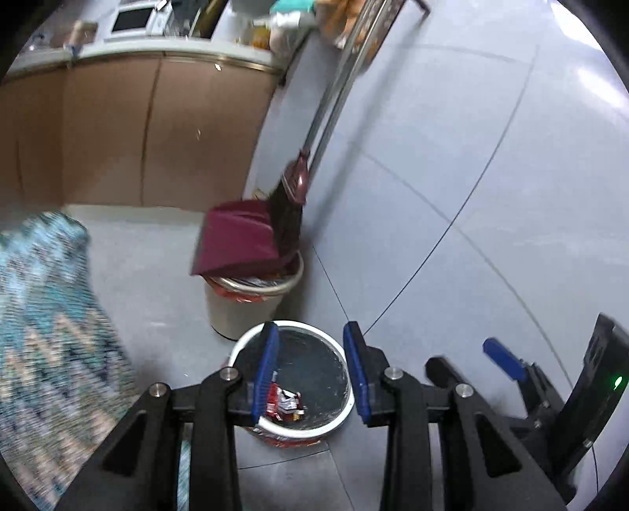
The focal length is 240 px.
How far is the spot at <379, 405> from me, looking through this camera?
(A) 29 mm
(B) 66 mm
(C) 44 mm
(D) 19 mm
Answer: (B)
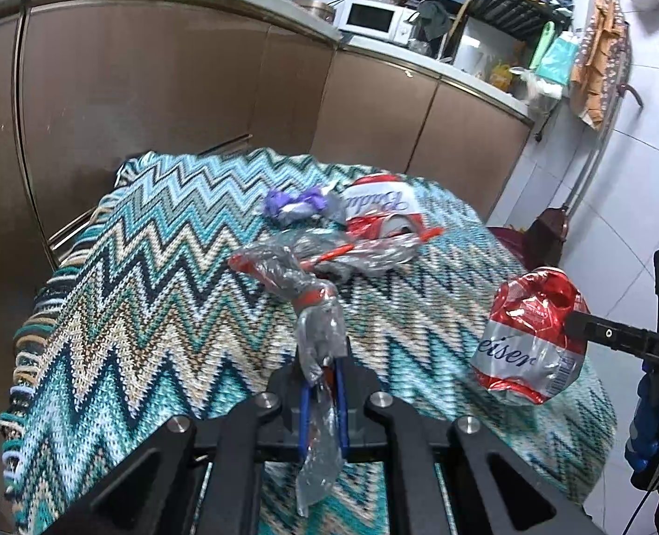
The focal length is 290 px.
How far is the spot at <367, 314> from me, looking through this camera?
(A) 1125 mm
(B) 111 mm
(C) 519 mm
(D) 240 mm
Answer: (D)
